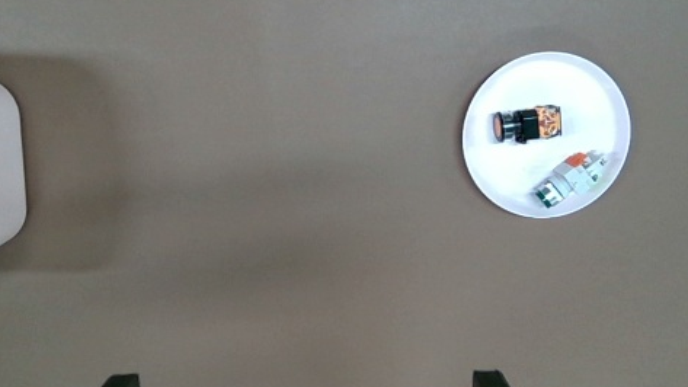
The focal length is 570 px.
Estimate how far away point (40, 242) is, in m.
0.68
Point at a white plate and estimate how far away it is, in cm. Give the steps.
Position in the image: (506, 169)
Edge pixels: (486, 195), (606, 74)
Size in the image = √((606 − 486)² + (195 − 74)²) = 170 px
Real size ≈ 18.5 cm
Distance from the camera = focal length × real size / size in the image = 570 × 18.5 / 170 = 62.0 cm
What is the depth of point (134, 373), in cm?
70.6
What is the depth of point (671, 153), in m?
0.64
